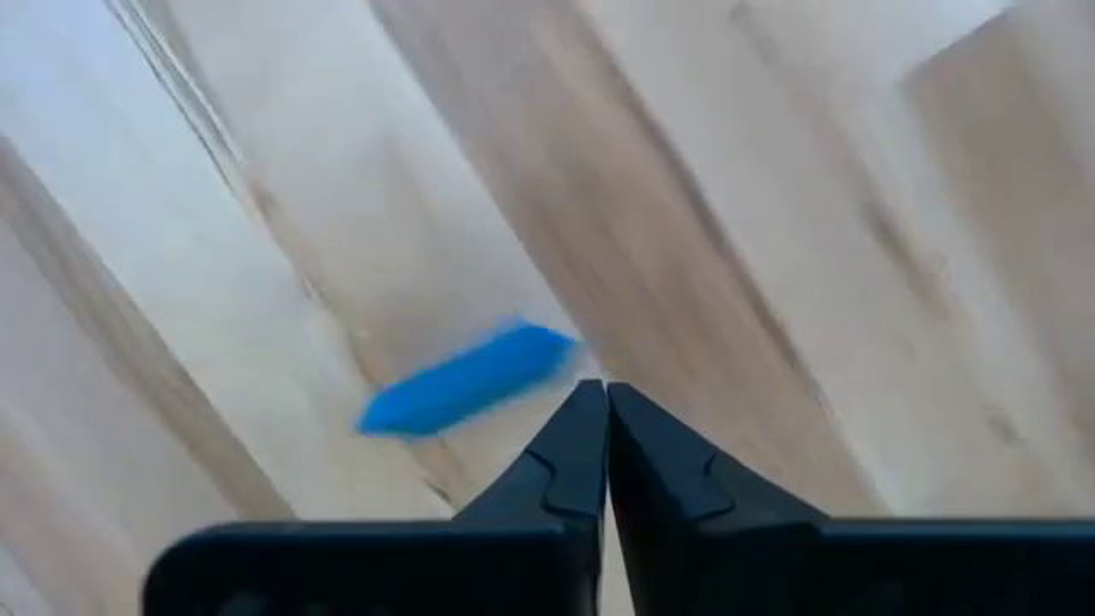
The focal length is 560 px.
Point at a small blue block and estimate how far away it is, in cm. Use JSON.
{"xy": [462, 380], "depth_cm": 13.9}
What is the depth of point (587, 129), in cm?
13.3
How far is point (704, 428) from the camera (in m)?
0.144
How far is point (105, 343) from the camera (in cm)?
13.5
